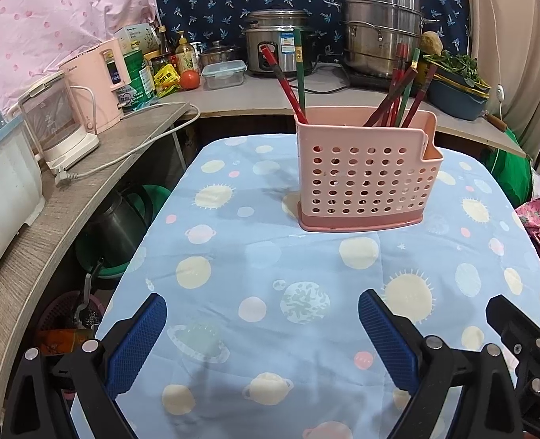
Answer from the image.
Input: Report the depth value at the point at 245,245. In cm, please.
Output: approx. 31.0 cm
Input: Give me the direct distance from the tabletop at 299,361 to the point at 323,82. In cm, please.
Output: approx. 79.1 cm
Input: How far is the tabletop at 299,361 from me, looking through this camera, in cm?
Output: approx. 20.4 cm
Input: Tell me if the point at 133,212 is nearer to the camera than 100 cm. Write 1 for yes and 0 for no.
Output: 1
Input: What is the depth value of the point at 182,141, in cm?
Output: approx. 70.0 cm
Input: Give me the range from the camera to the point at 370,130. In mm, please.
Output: approx. 212 mm
